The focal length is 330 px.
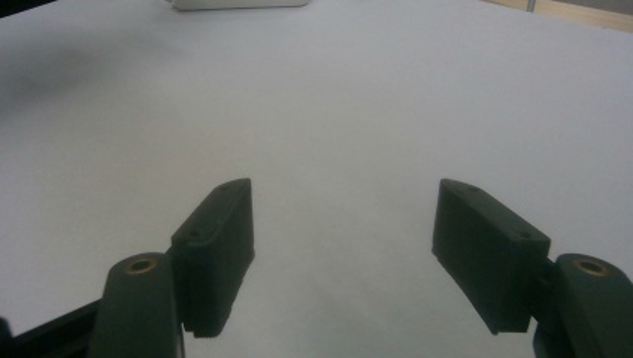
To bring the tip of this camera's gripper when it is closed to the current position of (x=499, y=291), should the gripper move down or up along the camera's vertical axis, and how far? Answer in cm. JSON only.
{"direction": "down", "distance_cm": 1.9}

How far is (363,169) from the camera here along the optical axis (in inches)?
8.44

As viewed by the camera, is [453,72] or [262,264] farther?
[453,72]

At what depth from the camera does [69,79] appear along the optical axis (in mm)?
304

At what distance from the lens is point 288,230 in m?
0.188

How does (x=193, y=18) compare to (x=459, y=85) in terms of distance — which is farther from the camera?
(x=193, y=18)

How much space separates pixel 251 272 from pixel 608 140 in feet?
0.822

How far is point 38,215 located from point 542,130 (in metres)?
0.343

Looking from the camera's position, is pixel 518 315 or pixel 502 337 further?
pixel 502 337

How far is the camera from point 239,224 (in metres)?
0.085

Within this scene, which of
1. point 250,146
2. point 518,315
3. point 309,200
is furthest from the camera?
point 250,146

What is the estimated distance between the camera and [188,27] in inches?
14.01

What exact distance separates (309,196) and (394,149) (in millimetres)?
69

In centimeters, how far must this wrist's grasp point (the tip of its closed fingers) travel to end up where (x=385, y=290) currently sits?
7.6

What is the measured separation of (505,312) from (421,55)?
26.8 centimetres

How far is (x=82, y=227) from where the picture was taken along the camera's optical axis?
7.76 inches

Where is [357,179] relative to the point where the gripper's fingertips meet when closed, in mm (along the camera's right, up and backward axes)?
(18, 6, -97)

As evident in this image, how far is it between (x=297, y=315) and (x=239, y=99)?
181 millimetres

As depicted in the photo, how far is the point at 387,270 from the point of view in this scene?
6.70 inches

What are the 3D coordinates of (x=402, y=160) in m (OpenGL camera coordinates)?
(0.058, 0.012, -0.218)

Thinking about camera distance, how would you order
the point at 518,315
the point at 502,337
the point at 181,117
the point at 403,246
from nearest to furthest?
the point at 518,315 → the point at 502,337 → the point at 403,246 → the point at 181,117

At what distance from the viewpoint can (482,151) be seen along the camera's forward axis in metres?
0.219

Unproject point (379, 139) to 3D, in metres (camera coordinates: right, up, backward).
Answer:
(0.045, 0.028, -0.231)

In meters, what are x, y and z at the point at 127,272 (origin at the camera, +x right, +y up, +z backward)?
(-0.037, -0.019, -0.064)

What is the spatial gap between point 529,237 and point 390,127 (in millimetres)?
177

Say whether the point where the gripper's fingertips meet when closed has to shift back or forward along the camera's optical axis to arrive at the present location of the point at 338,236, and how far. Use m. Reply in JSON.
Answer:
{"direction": "forward", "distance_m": 0.072}

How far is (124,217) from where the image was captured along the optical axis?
200 mm
